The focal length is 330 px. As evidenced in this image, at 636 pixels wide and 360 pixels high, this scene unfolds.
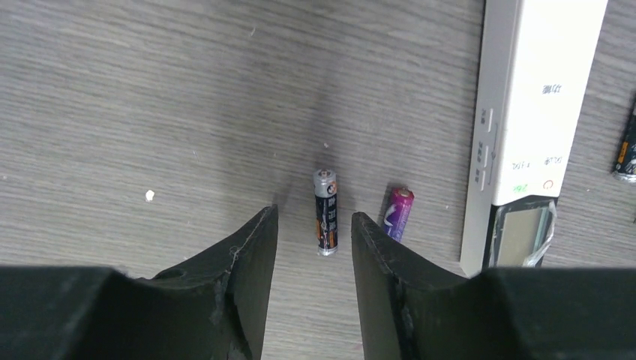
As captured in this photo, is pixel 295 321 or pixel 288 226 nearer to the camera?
pixel 288 226

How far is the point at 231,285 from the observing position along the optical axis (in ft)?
0.23

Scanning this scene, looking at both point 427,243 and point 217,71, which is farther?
point 427,243

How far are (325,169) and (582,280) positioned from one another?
116 mm

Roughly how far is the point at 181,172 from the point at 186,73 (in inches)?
1.66

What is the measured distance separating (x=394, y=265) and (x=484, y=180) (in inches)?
3.12

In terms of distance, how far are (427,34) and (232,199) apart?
4.26 inches

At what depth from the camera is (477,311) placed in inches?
1.53

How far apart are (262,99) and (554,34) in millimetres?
105

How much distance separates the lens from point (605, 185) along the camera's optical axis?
0.544 feet

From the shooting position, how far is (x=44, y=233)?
0.15m

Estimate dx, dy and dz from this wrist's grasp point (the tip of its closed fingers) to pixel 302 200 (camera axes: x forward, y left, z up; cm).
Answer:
(0.4, 0.5, 0.8)

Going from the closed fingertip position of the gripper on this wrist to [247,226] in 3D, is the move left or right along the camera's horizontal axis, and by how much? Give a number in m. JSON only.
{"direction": "left", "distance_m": 0.024}

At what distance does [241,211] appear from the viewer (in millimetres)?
153

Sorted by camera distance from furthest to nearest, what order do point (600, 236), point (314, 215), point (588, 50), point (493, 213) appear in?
point (600, 236), point (314, 215), point (493, 213), point (588, 50)

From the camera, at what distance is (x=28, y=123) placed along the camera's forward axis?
0.13 metres

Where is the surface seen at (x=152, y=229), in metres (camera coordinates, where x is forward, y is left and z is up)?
(0.153, 0.079, -0.023)

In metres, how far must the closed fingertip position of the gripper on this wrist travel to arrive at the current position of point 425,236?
0.06

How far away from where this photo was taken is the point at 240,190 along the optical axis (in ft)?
0.48

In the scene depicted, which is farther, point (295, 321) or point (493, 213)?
point (295, 321)

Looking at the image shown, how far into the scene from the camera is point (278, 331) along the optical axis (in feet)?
0.62

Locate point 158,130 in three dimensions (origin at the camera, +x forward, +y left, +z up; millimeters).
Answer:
(133, 67, 21)

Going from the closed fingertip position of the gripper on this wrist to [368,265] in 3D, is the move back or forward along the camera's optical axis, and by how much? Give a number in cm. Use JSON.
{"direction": "back", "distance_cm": 5.5}

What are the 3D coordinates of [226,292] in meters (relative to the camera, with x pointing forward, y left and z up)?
(0.066, 0.019, -0.023)

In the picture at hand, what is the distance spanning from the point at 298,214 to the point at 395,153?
0.176ft

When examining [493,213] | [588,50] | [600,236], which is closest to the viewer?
[588,50]

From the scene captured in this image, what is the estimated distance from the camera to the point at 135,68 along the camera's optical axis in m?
0.12
